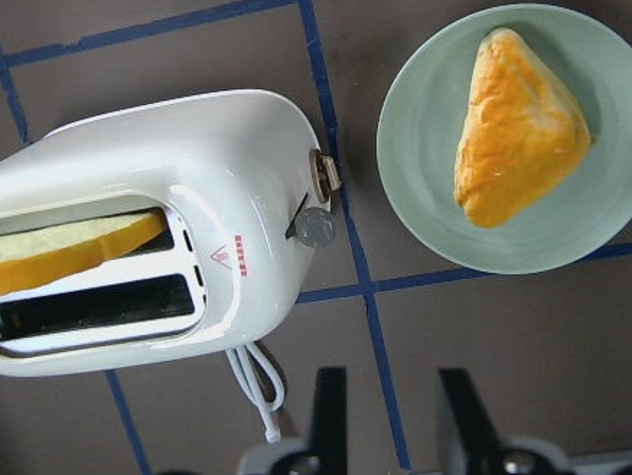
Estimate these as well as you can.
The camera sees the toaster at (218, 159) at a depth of 36 centimetres.
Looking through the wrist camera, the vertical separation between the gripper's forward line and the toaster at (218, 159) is 4 centimetres up.
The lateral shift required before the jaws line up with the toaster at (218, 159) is 8 centimetres left.
